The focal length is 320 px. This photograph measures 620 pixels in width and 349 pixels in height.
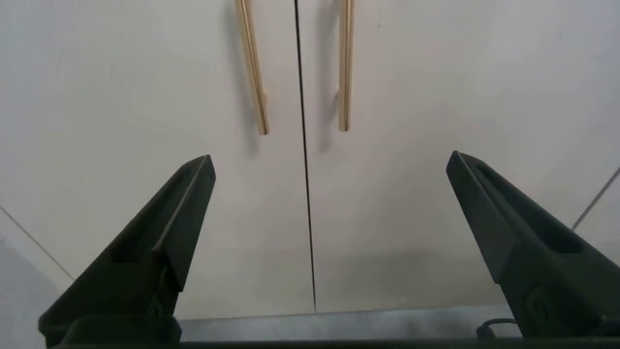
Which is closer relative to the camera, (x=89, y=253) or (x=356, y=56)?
(x=356, y=56)

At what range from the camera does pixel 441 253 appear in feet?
1.617

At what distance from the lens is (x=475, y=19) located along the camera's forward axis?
0.844 ft

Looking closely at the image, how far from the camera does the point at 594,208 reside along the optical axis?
1.438ft

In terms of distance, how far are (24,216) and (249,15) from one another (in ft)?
1.200

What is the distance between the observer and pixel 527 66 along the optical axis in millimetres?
288

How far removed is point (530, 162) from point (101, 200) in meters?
0.507

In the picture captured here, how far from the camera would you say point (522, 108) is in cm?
31.8

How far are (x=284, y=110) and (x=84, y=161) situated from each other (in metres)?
0.219

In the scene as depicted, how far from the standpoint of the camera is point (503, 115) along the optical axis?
1.062ft

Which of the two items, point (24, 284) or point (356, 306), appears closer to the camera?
point (24, 284)

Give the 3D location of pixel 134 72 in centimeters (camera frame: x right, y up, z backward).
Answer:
(-15.0, 9.2, -27.0)

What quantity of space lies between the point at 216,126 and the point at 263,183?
0.090 metres

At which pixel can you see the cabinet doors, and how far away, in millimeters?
[417,194], 397 millimeters

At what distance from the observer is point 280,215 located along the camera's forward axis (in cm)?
41.0

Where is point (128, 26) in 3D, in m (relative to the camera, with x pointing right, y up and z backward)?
(-0.141, 0.119, -0.245)

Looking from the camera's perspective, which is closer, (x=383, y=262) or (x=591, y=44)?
(x=591, y=44)

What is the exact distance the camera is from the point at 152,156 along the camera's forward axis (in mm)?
331
